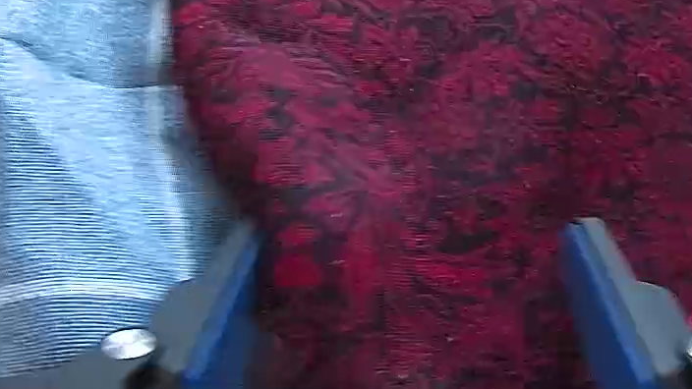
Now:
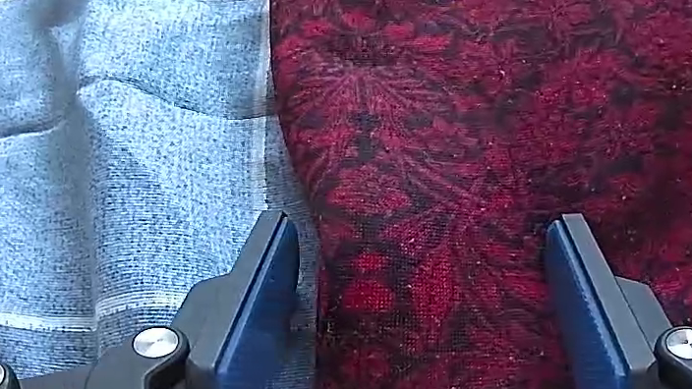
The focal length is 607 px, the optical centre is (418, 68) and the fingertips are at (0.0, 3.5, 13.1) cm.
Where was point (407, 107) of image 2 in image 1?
[316, 86]
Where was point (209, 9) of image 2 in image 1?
out of view
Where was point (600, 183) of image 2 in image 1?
[503, 171]
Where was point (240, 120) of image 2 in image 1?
[132, 89]
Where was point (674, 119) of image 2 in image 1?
[572, 118]
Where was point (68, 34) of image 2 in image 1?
out of view
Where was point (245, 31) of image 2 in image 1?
out of view
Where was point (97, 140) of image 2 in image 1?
out of view
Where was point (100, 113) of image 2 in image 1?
out of view
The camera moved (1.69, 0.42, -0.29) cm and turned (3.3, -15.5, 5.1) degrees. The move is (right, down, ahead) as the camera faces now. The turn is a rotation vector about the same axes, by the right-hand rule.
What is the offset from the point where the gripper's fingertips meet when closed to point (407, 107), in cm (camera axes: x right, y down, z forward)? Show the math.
Match in image 1: (316, 86)
Lens distortion: small
With the camera's turn undone = (316, 86) rotated by (-3.3, 15.5, -5.1) degrees = (485, 123)
Shift in x = 485 - 407 = 78 px
Pixels from centre = 485 - 418 = 67 px
Depth = (focal length * move right - pixels from centre * move ahead) / shift = (607 * 1.69 - 67 * (-0.29)) / 78 = (1025.83 - (-19.43)) / 78 = 1045.26 / 78 = 13.4 cm
Right of the camera = (x - centre x) * depth / focal length = (407 - 418) * 13.4 / 607 = -0.2 cm
Down from the camera = (y - centre y) * depth / focal length = (107 - 68) * 13.4 / 607 = 0.9 cm
From the fingertips = (right, down, depth) - fingertips = (-0.2, 0.9, 13.4) - (0.0, 3.5, 13.1) = (-0.2, -2.6, 0.3) cm
Between the fingers? no
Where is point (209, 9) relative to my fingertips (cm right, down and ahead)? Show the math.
Match in image 1: out of view, so can't triangulate
Estimated depth ≈ 18.0 cm
Right of the camera ≈ -6.5 cm
Down from the camera ≈ -1.8 cm
From the fingertips = (right, down, depth) - fingertips = (-6.5, -1.8, 18.0) - (0.0, 3.5, 13.1) = (-6.5, -5.3, 4.9) cm
Between the fingers? no
